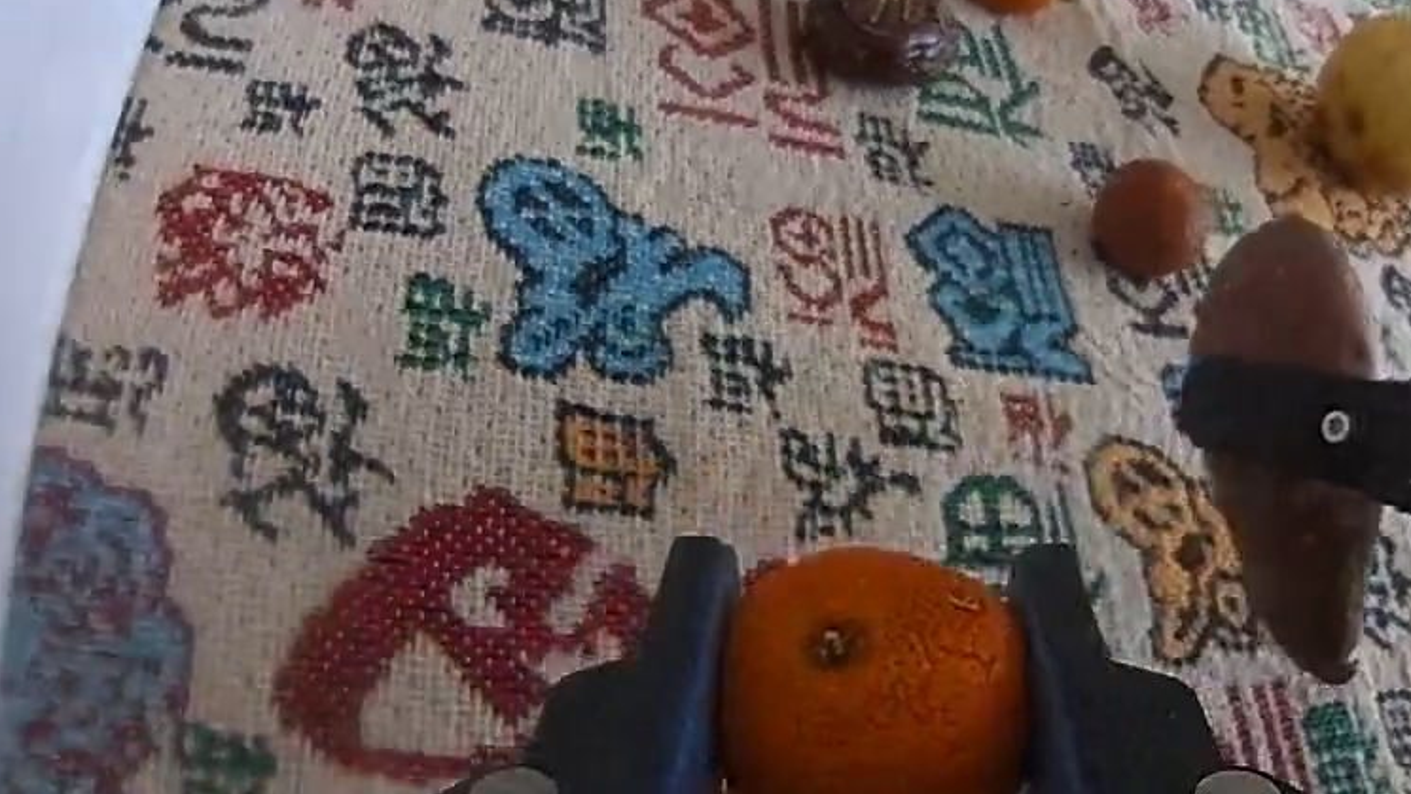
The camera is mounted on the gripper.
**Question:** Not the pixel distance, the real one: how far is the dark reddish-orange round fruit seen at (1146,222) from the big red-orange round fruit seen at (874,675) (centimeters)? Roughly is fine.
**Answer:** ~22 cm

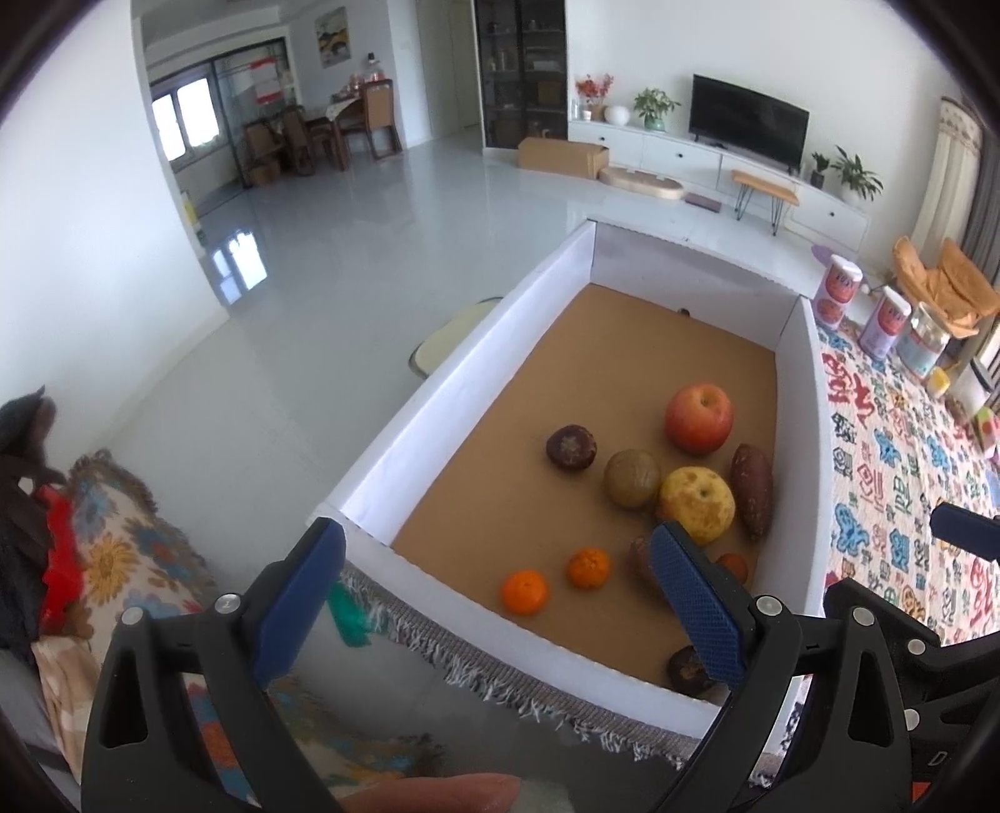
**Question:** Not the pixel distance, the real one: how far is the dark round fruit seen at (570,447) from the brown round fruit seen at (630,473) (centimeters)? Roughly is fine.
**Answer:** ~6 cm

